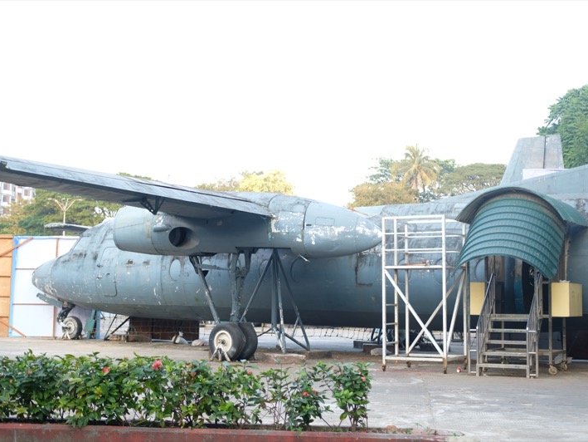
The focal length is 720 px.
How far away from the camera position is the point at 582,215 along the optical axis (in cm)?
1522

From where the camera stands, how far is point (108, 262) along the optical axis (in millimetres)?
21142

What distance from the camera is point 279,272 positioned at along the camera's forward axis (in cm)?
1795

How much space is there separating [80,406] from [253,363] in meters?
8.77

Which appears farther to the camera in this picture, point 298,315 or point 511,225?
point 298,315

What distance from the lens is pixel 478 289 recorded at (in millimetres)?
15480

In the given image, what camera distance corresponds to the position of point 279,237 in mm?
15912

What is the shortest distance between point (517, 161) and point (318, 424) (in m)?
13.7

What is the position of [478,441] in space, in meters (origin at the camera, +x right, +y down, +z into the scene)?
(1.99, 2.37, 7.81)

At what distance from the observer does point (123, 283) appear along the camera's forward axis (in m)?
20.6

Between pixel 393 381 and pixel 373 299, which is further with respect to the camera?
pixel 373 299

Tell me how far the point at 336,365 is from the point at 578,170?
1052 cm

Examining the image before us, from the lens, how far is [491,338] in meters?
17.1

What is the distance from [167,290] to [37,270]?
652 centimetres

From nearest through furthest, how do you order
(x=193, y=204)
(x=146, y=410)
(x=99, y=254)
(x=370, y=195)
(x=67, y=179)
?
(x=146, y=410), (x=67, y=179), (x=193, y=204), (x=99, y=254), (x=370, y=195)

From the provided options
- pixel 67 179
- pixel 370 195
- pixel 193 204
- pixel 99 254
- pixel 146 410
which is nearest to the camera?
pixel 146 410

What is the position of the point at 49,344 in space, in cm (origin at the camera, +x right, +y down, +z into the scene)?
(-740, 373, 2186)

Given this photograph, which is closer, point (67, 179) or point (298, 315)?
point (67, 179)

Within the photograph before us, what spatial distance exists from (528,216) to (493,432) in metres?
6.90

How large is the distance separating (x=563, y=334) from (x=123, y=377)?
10897 millimetres

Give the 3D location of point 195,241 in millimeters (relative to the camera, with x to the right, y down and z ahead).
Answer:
(-2294, 472, 16825)

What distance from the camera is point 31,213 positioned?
74.5 metres

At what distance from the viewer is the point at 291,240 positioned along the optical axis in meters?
15.8
